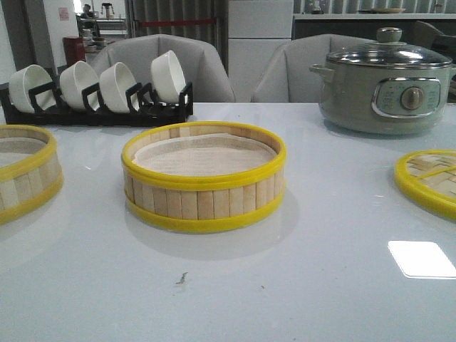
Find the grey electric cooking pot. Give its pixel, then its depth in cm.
(387, 85), 62.9 cm
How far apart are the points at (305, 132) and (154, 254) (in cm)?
46.9
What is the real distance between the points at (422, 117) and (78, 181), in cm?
60.9
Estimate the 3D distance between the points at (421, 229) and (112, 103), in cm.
61.5
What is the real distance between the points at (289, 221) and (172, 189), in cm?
14.8
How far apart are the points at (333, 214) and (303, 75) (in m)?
0.737
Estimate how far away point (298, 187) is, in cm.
50.8
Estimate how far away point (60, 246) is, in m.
0.385
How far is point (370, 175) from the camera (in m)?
0.542
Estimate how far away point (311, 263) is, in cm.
35.7
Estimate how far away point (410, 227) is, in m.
0.415
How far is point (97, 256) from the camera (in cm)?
37.0
